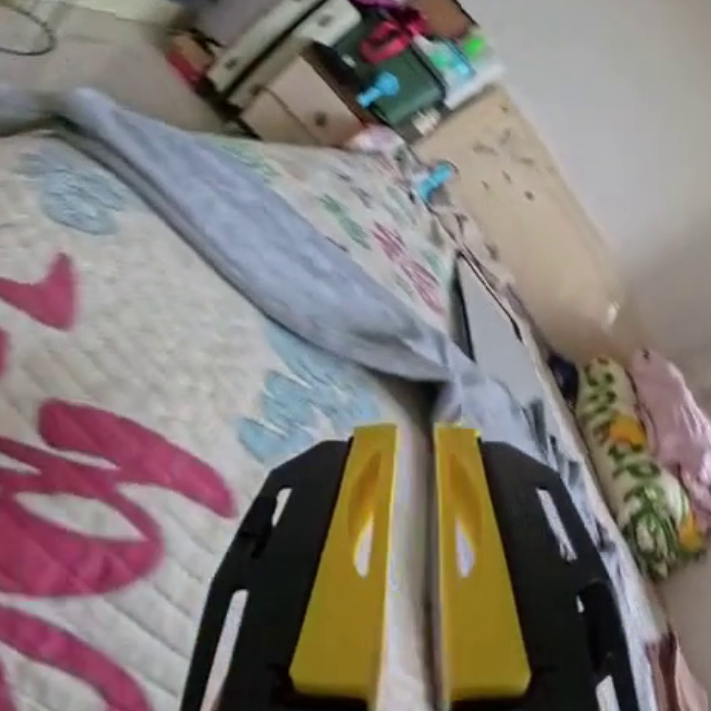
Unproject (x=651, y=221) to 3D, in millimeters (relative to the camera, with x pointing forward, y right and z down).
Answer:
(2174, 1733, -872)

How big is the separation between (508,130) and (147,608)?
2.564m

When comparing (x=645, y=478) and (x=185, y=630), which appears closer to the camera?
(x=185, y=630)

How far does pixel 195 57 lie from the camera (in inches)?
77.45

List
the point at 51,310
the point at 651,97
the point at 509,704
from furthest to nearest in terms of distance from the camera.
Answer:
the point at 651,97
the point at 51,310
the point at 509,704

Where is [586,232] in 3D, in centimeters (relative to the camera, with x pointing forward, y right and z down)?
(227.2, 132.1, -76.2)

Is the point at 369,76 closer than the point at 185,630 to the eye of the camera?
No

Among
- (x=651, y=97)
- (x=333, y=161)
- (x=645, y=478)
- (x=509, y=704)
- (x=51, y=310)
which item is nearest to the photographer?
(x=509, y=704)

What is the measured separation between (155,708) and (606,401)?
2.280 metres

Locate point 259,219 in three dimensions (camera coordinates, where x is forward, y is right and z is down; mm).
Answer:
(447, -102, -143)

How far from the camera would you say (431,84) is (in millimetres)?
1899

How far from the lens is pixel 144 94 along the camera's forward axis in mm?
1641

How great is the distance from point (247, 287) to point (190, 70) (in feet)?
7.585

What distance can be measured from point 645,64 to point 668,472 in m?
2.256

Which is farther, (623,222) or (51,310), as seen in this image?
(623,222)

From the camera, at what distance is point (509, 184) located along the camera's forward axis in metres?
2.233

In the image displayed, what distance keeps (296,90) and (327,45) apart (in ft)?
1.055

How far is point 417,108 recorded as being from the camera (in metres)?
2.006

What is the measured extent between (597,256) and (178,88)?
247.2 cm

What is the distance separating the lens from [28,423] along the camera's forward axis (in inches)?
6.29

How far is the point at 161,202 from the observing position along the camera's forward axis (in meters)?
0.334

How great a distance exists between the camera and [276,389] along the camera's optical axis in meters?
0.316

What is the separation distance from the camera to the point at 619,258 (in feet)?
7.537
